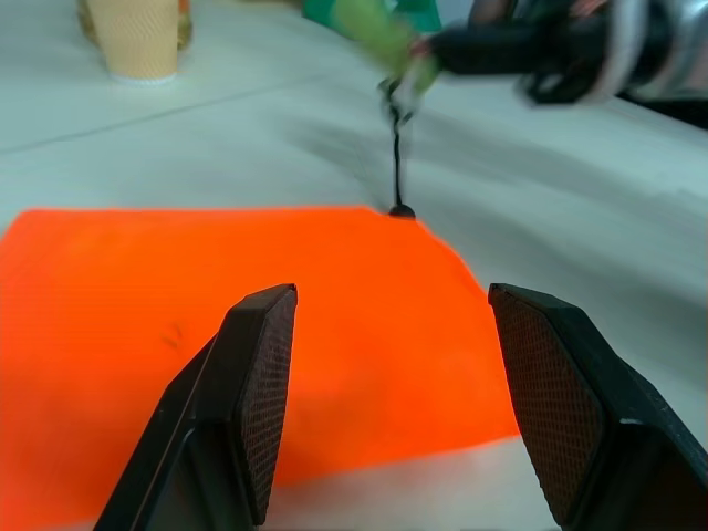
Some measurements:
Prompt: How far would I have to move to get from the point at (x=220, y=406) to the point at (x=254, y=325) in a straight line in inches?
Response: 0.7 inches

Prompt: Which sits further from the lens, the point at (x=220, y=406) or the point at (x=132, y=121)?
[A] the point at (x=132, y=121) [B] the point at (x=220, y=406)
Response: A

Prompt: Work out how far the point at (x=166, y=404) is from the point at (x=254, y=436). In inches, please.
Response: 0.6 inches

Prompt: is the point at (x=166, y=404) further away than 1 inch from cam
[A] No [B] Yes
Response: B

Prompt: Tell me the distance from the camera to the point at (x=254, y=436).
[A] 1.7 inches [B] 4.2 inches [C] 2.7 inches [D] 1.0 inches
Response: C

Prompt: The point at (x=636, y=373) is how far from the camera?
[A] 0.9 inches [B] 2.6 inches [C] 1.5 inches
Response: B

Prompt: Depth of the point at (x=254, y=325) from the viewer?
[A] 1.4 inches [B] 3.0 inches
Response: B

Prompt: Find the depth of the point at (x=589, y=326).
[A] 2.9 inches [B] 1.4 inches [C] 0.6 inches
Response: A

